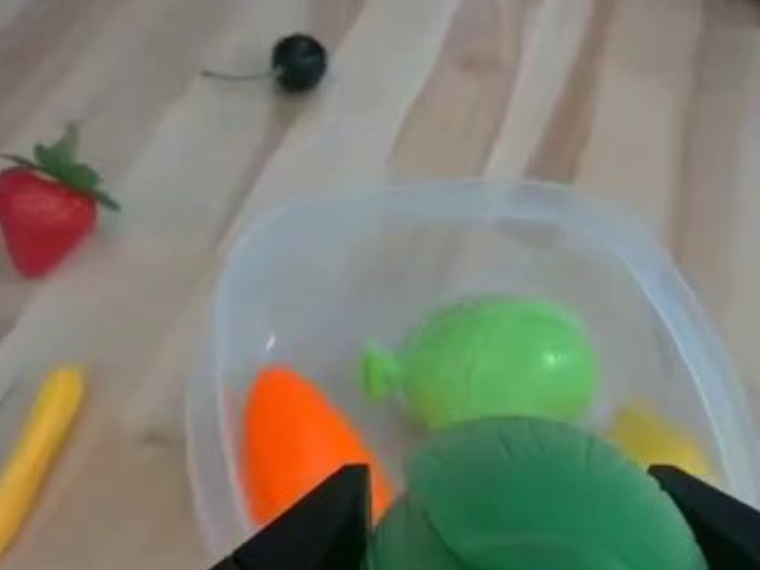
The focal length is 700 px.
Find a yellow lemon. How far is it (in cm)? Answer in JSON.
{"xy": [656, 442], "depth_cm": 22.8}
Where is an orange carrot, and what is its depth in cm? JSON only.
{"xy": [304, 442], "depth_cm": 19.7}
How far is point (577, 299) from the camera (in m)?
0.29
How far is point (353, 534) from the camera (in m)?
0.09
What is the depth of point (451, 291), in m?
0.28
